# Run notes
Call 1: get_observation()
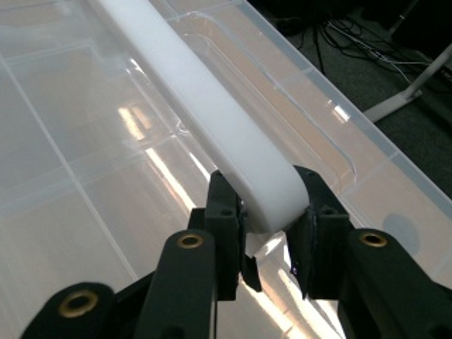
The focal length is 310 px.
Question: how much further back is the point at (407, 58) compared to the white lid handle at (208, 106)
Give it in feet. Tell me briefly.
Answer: Approximately 5.3 feet.

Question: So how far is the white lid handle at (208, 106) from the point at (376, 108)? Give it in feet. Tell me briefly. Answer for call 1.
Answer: About 5.0 feet.

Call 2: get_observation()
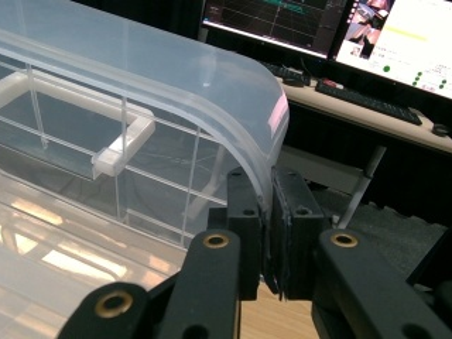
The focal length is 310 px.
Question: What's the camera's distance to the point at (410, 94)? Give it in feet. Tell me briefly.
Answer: Roughly 4.7 feet from the viewpoint.

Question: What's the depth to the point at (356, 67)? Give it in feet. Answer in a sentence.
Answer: I'd estimate 4.4 feet.

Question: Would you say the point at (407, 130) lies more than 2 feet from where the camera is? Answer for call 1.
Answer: yes

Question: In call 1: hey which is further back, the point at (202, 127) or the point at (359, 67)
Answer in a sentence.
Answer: The point at (359, 67), it's more distant.

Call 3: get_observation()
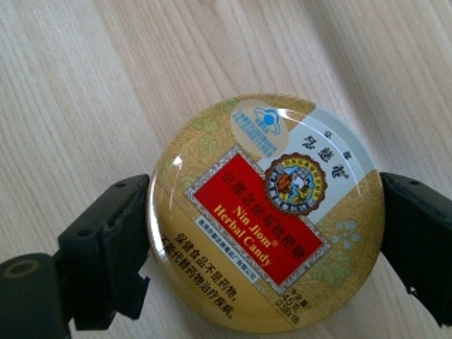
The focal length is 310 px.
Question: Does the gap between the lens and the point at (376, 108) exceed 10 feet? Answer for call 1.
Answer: no

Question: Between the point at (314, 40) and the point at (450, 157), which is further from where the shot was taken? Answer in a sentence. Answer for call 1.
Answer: I'd go with the point at (314, 40).

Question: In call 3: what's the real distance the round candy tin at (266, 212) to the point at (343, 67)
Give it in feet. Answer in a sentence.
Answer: It's about 0.2 feet.

